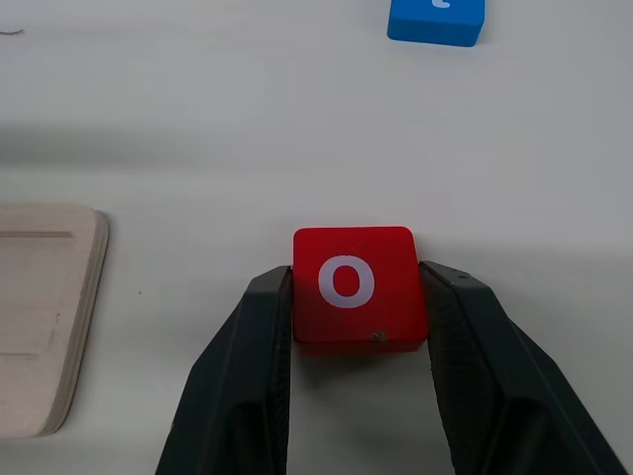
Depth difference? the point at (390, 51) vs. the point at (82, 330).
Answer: 46 millimeters
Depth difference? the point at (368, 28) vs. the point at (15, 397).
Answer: 58 millimeters
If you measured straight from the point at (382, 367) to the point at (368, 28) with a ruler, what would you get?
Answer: 125 millimeters
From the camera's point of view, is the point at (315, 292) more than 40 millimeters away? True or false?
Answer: true
